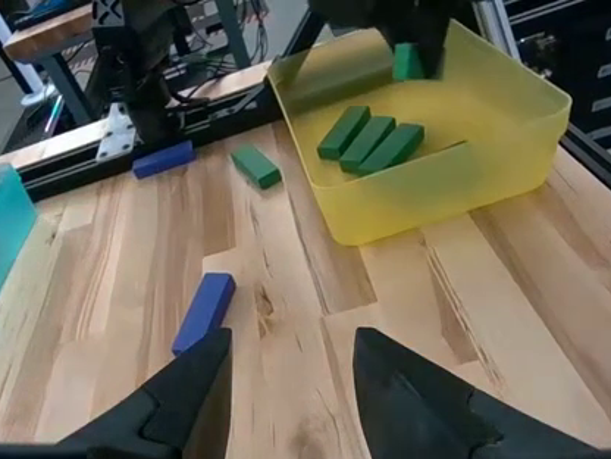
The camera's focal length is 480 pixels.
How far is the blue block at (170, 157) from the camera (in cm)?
57.1
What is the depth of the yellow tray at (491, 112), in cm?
41.2
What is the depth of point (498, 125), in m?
0.425
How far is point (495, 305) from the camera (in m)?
0.305
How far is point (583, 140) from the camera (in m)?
0.380
